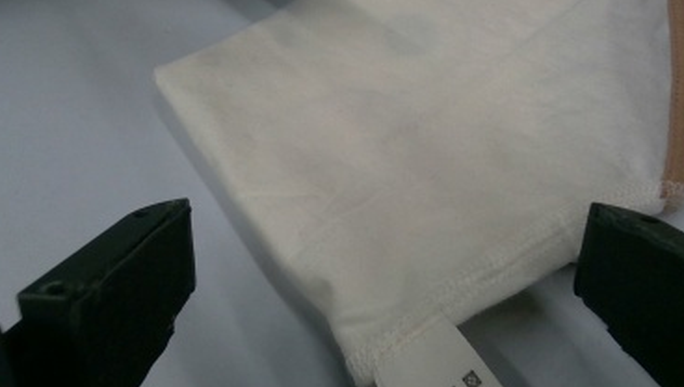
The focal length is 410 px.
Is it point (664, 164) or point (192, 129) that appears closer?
point (664, 164)

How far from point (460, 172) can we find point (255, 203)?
0.194 feet

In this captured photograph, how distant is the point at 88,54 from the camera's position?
178 mm

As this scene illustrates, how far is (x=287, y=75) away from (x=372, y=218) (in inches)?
2.76

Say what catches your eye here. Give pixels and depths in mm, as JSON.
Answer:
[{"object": "care label", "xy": [434, 369], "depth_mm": 80}]

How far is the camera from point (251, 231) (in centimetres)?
12.7

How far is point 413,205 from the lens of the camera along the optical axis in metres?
0.110

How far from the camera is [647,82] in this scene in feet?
0.399

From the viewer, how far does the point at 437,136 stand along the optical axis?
12.5cm

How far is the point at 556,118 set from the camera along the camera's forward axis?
12.1 centimetres

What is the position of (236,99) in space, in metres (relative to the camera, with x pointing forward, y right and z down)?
(0.142, -0.037, -0.033)

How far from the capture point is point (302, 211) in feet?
0.372

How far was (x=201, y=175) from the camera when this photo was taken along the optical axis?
0.459 ft

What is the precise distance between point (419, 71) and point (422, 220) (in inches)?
2.45

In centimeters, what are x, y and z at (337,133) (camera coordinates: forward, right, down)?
(13.1, -0.1, -2.0)

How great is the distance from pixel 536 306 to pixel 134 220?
0.326ft

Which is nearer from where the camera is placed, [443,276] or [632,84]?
[443,276]
